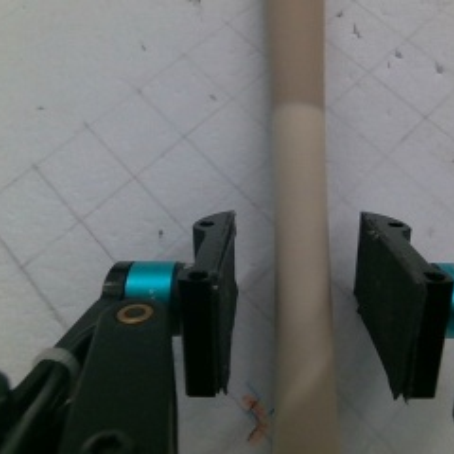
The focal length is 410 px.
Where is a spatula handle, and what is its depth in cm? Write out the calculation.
Pixel: (301, 275)
Opposite edges: (276, 227), (329, 226)
Size in the image = √((329 - 276)² + (227 - 226)²) = 53 px
Physical size ≈ 1.3 cm
Distance from the camera = focal length × physical size / size in the image = 410 × 1.3 / 53 = 10.1 cm
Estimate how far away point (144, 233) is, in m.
0.115
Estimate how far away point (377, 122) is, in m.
0.128
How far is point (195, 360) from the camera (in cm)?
7.1
